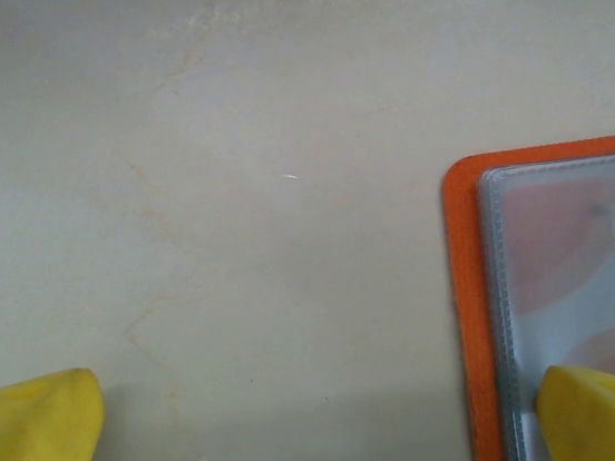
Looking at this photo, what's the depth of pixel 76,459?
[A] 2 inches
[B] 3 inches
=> B
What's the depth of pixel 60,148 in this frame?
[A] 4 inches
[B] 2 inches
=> A
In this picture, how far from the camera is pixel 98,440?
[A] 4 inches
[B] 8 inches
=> A
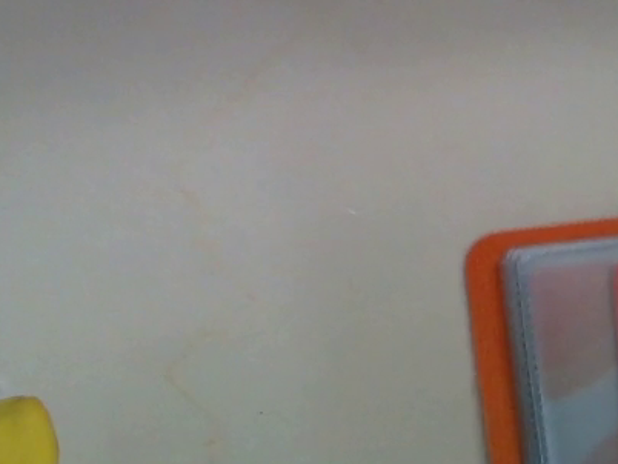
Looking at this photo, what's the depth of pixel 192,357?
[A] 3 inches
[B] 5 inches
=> B
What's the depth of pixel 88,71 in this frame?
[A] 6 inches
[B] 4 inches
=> A
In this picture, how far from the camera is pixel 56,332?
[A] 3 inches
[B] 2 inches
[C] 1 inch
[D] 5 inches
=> D
